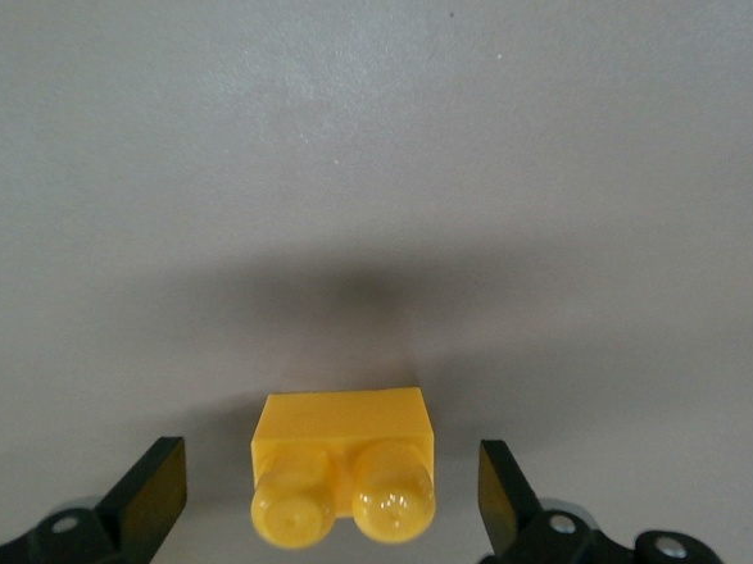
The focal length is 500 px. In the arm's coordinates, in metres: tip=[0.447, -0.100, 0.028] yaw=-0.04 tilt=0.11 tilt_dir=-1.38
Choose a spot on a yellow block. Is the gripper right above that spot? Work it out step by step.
Yellow block: at (345, 454)
Spot straight below the gripper: (334, 445)
Gap right in the image ≈ 0.003 m
Gap up in the image ≈ -0.003 m
Image right, in the arm's axes = (cos(yaw), sin(yaw)) = (cos(-0.04), sin(-0.04)) = (0.999, -0.040)
Image up, in the arm's axes = (-sin(yaw), cos(yaw)) = (0.040, 0.999)
Move = gap right · image right + gap up · image up = 0.003 · (0.999, -0.040) + (-0.003) · (0.040, 0.999) = (0.003, -0.003) m
New position = tip + move = (0.447, -0.100) + (0.003, -0.003) = (0.450, -0.103) m
Length of the move = √(0.003² + (-0.003)²) = 0.004 m
Lined up (within 0.02 m)? 0.004 < 0.02, so yes
